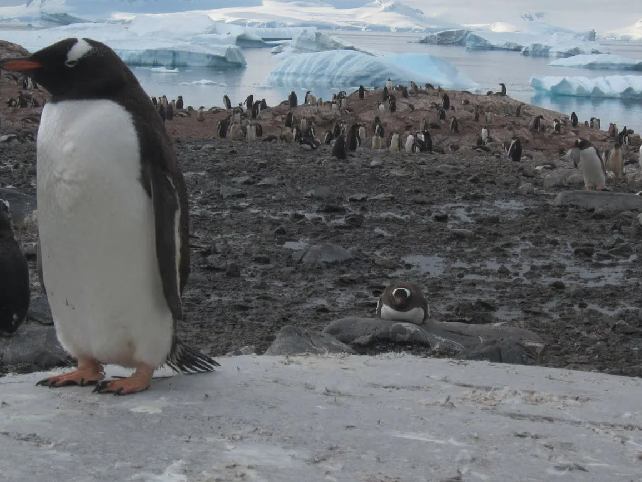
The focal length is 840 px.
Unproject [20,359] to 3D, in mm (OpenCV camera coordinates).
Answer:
(-1558, 613, 4411)

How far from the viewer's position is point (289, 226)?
26.5ft

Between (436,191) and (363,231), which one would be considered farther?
(436,191)

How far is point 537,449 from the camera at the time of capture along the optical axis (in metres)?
2.37

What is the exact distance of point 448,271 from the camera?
22.3 feet

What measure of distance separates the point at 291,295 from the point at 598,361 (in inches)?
90.0

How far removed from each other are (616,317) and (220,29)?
192ft

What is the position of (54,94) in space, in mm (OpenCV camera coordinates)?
(-893, -490, 2849)

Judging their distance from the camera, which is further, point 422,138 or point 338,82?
point 338,82

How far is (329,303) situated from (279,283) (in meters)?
0.61

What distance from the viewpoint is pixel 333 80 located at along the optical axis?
129 ft

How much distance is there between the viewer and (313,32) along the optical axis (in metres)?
50.9

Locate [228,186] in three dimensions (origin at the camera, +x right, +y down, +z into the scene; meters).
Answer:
(-1.08, -0.63, 9.79)

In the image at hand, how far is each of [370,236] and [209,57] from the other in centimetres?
4348

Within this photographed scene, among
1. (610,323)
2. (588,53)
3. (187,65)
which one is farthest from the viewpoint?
(588,53)

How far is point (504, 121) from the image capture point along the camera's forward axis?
2201 cm

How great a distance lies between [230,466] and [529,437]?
3.03ft

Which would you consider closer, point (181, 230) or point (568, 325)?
point (181, 230)

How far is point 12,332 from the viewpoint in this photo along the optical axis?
4.60 m

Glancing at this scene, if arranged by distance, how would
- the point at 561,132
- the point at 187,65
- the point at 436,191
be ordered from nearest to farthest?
the point at 436,191, the point at 561,132, the point at 187,65

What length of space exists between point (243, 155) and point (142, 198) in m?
10.0

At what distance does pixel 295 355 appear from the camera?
160 inches

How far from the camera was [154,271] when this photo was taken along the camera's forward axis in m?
2.87
